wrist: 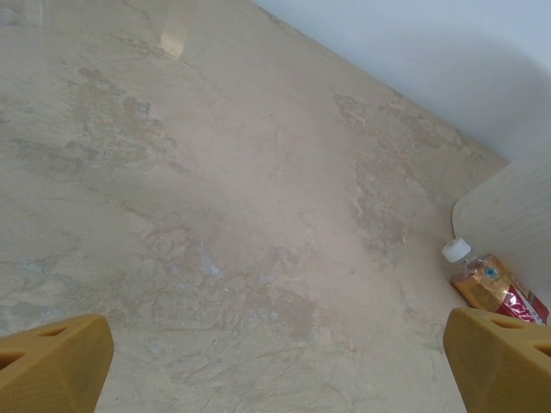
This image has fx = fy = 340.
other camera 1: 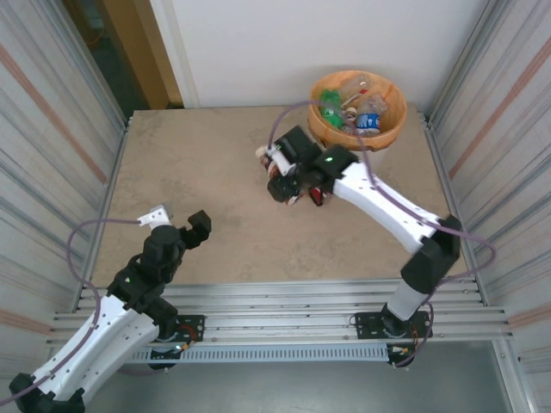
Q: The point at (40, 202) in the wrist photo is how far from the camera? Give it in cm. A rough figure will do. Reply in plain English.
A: From the lens, the point at (40, 202) in the wrist photo is about 25 cm away.
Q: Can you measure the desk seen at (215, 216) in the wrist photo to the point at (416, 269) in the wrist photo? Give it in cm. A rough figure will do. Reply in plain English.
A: The segment joining the desk seen at (215, 216) in the wrist photo and the point at (416, 269) in the wrist photo has a length of 26 cm.
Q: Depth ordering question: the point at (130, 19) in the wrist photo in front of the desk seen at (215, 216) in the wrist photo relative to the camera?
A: no
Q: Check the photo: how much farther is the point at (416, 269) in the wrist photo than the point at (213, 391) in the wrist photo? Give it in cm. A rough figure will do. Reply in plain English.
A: From the camera, the point at (416, 269) in the wrist photo is more distant than the point at (213, 391) in the wrist photo by 17 cm.
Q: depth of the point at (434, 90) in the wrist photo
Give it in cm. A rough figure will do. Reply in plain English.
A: The point at (434, 90) in the wrist photo has a depth from the camera of 67 cm.
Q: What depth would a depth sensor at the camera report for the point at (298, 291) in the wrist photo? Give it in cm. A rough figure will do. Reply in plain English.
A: The point at (298, 291) in the wrist photo appears at a camera distance of 31 cm.
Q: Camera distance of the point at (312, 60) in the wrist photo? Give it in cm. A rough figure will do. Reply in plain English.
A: Looking through the camera, the point at (312, 60) in the wrist photo is about 56 cm away.
